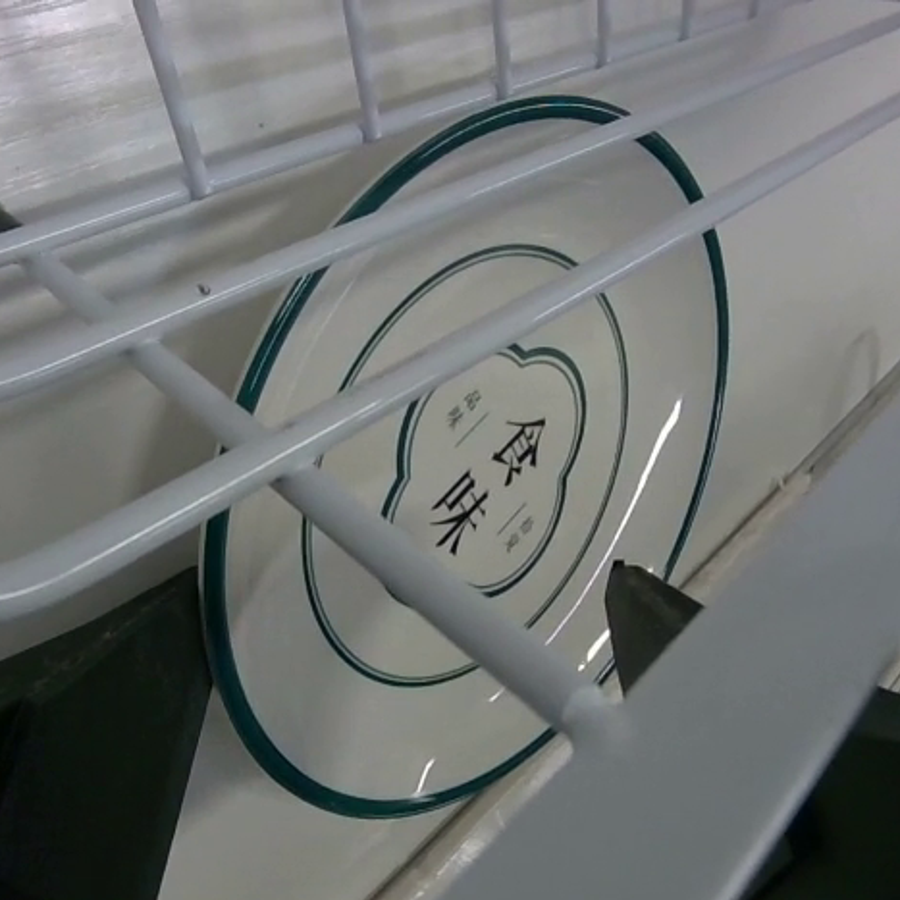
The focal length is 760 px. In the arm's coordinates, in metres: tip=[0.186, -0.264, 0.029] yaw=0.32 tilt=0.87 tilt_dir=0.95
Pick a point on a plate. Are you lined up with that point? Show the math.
Plate: pixel (554, 463)
Spot straight below the gripper: (342, 516)
Offset right in the image ≈ 0.072 m
Offset up in the image ≈ -0.009 m (as if seen from straight overhead; perspective puts the point's pixel above the landing spot)
Image right, in the arm's axes = (cos(yaw), sin(yaw)) = (cos(0.32), sin(0.32)) = (0.949, 0.315)
Image up, in the arm's axes = (-sin(yaw), cos(yaw)) = (-0.315, 0.949)
Move = offset right * image right + offset up * image up = 0.072 * (0.949, 0.315) + (-0.009) * (-0.315, 0.949) = (0.071, 0.014) m
Goal = tip + move = (0.186, -0.264) + (0.071, 0.014) = (0.257, -0.250) m
Length of the move = sqrt(0.071^2 + 0.014^2) = 0.072 m
Lined up (within 0.02 m)? 0.072 >= 0.02, so no
